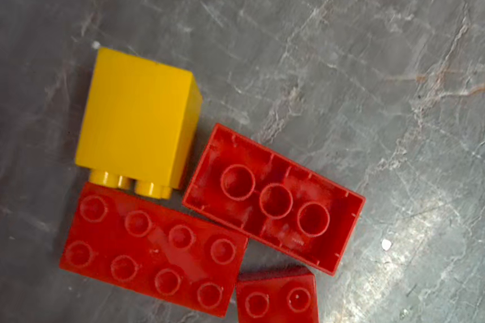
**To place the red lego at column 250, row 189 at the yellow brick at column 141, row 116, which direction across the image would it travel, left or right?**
Left.

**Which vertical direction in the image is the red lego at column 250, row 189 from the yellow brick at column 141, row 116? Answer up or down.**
Down.

